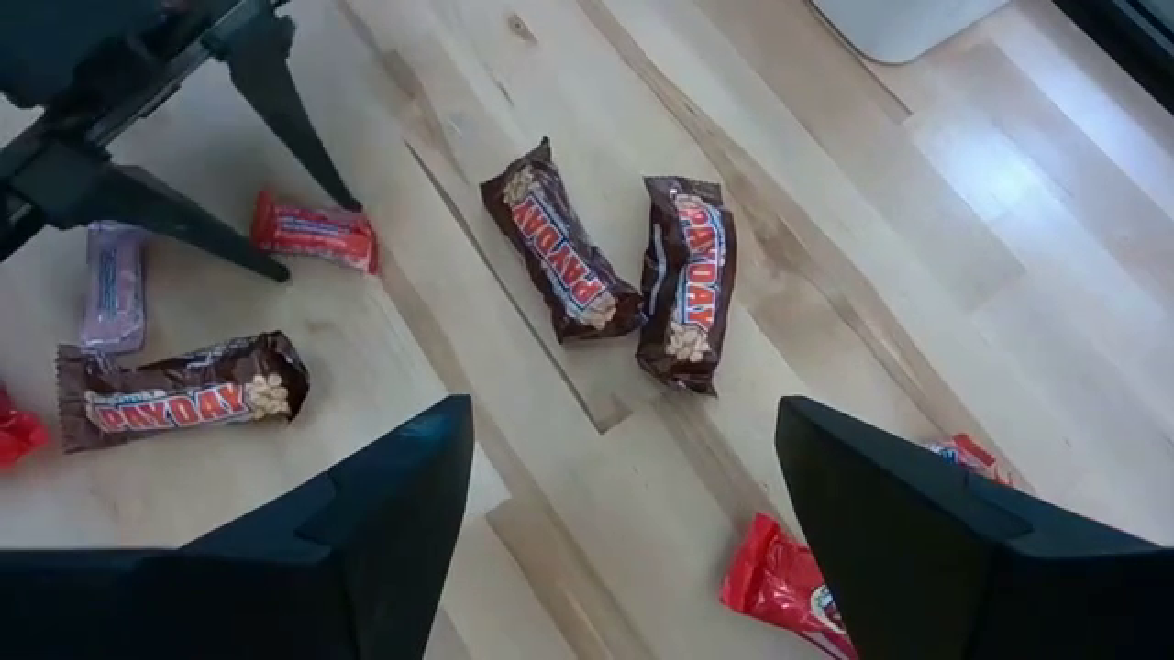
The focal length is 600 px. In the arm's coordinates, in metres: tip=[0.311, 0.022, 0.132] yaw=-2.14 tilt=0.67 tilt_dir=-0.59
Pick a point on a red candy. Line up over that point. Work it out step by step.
Red candy: at (332, 235)
Spot straight below the gripper: (605, 483)
Gap right in the picture: about -0.119 m
Gap up in the picture: about 0.103 m
Picture right, in the arm's axes = (cos(yaw), sin(yaw)) = (cos(-2.14), sin(-2.14)) = (-0.539, -0.842)
Picture up, in the arm's axes = (-sin(yaw), cos(yaw)) = (0.842, -0.539)
Move = gap right * picture right + gap up * picture up = -0.119 * (-0.539, -0.842) + 0.103 * (0.842, -0.539) = (0.151, 0.045) m
Goal = tip + move = (0.311, 0.022) + (0.151, 0.045) = (0.462, 0.067) m
Length of the move = sqrt(0.151^2 + 0.045^2) = 0.158 m
Lined up before moving (within 0.02 m)? 0.158 >= 0.02, so no
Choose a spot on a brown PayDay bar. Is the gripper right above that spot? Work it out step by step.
Brown PayDay bar: at (233, 384)
Spot straight below the gripper: (605, 483)
Gap right in the picture: about -0.141 m
Gap up in the picture: about 0.033 m
Picture right, in the arm's axes = (cos(yaw), sin(yaw)) = (cos(-2.14), sin(-2.14)) = (-0.539, -0.842)
Picture up, in the arm's axes = (-sin(yaw), cos(yaw)) = (0.842, -0.539)
Move = gap right * picture right + gap up * picture up = -0.141 * (-0.539, -0.842) + 0.033 * (0.842, -0.539) = (0.104, 0.101) m
Goal = tip + move = (0.311, 0.022) + (0.104, 0.101) = (0.415, 0.123) m
Length of the move = sqrt(0.104^2 + 0.101^2) = 0.145 m
Lined up (within 0.02 m)? 0.145 >= 0.02, so no
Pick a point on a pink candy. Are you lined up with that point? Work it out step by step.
Pink candy: at (116, 312)
Spot straight below the gripper: (605, 483)
Gap right in the picture: about -0.206 m
Gap up in the picture: about 0.068 m
Picture right, in the arm's axes = (cos(yaw), sin(yaw)) = (cos(-2.14), sin(-2.14)) = (-0.539, -0.842)
Picture up, in the arm's axes = (-sin(yaw), cos(yaw)) = (0.842, -0.539)
Move = gap right * picture right + gap up * picture up = -0.206 * (-0.539, -0.842) + 0.068 * (0.842, -0.539) = (0.168, 0.137) m
Goal = tip + move = (0.311, 0.022) + (0.168, 0.137) = (0.479, 0.159) m
Length of the move = sqrt(0.168^2 + 0.137^2) = 0.217 m
Lined up (within 0.02 m)? 0.217 >= 0.02, so no
